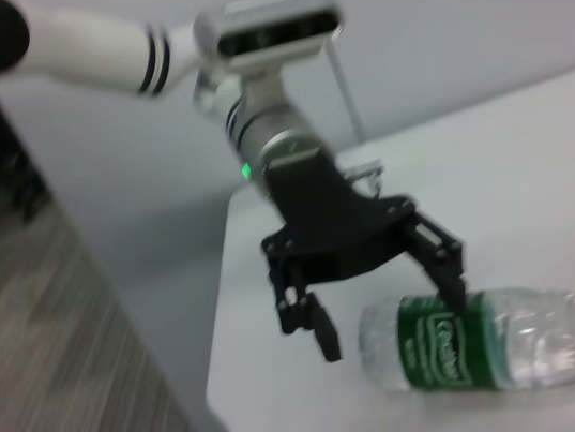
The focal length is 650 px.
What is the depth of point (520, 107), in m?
0.78
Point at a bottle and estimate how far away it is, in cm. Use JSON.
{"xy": [482, 349], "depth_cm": 38.2}
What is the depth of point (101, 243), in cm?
90.1
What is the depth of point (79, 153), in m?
0.85
